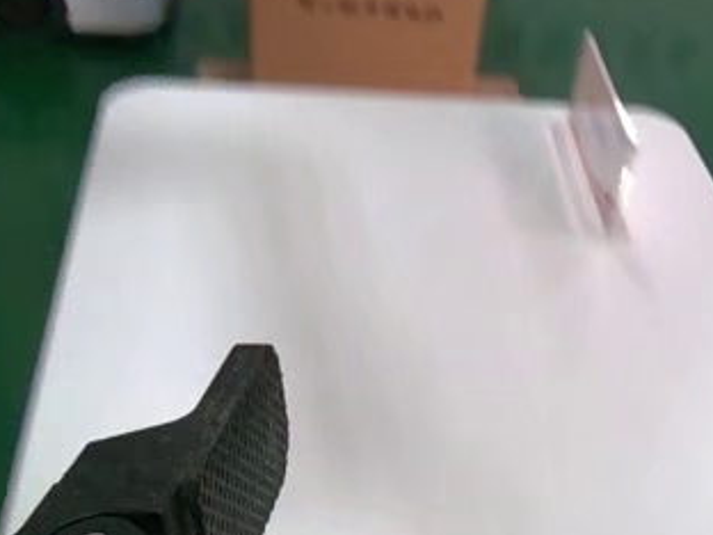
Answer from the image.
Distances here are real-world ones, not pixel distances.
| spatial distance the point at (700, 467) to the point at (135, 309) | 430 millimeters. |
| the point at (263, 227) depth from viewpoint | 862 millimeters. |
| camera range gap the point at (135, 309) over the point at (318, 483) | 135 millimeters. |
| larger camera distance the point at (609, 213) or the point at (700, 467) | The point at (609, 213). |
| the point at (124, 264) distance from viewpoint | 829 millimeters. |
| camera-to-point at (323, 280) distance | 807 millimeters. |
